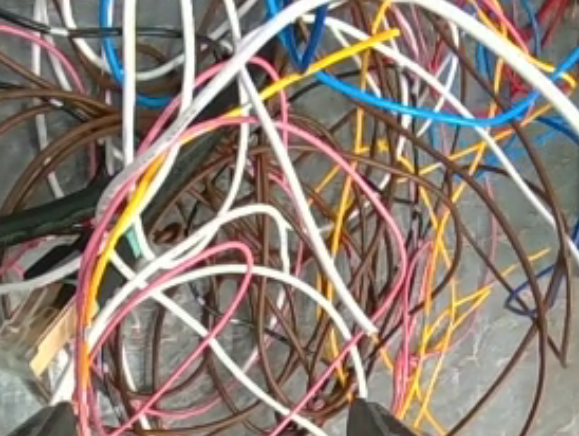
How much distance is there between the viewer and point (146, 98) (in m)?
0.204

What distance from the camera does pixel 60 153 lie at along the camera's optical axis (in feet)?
0.596

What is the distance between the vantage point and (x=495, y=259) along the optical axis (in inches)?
14.25

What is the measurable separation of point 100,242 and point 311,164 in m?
0.109

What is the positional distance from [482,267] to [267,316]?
151 millimetres

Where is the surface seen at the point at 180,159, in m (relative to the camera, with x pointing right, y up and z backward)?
(-0.025, 0.013, -0.192)

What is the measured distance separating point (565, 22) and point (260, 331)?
24.9 cm

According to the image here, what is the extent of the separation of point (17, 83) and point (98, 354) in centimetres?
6.5

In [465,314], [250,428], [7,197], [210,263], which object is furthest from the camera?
[465,314]

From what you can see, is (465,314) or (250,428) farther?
(465,314)

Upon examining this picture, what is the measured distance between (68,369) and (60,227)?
0.040m

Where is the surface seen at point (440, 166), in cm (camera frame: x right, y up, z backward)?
(5.3, 1.8, -30.3)

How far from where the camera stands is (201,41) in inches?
8.54

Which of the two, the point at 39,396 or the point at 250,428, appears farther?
the point at 250,428

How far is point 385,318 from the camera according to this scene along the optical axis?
0.917ft

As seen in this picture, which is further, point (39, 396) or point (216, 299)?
point (216, 299)

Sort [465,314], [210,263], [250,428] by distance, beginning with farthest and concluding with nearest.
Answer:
[465,314] > [250,428] > [210,263]

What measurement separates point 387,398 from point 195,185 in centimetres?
13.3

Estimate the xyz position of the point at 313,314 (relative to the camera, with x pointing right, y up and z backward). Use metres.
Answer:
(0.007, -0.029, -0.244)

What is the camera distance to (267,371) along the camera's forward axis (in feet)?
0.753

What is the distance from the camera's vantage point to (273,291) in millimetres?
230

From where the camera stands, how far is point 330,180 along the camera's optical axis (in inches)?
10.26

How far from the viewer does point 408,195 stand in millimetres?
284
